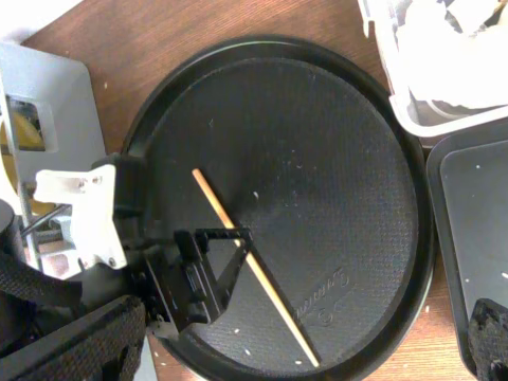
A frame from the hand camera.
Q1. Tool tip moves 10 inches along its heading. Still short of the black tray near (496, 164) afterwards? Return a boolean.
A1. False

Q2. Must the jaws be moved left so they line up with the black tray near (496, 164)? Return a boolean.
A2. False

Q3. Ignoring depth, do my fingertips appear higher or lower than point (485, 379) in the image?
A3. Higher

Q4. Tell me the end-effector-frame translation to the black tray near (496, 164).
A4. Right 6.0 inches, down 0.9 inches and forward 7.3 inches

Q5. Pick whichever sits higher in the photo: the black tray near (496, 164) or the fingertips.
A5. The black tray near (496, 164)

